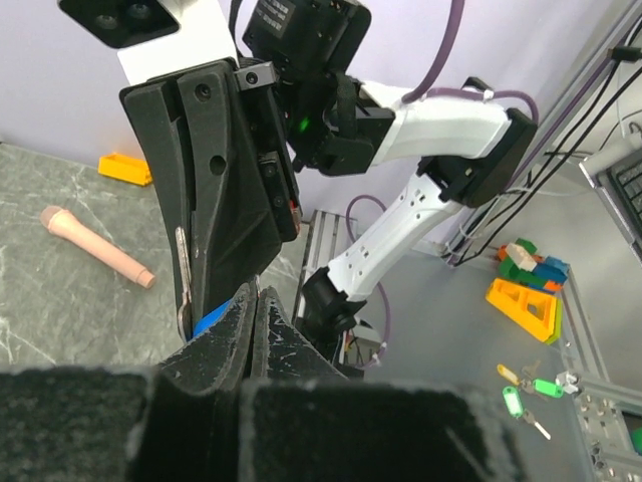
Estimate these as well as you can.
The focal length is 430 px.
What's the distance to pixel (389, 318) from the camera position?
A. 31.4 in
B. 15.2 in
A
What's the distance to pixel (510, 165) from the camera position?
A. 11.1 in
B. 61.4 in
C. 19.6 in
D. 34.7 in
C
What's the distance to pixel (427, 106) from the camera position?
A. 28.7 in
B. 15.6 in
B
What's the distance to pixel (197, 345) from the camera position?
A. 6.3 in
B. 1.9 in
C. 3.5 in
C
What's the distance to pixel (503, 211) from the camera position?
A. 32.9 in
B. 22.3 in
A
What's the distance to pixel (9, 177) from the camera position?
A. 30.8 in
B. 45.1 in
A
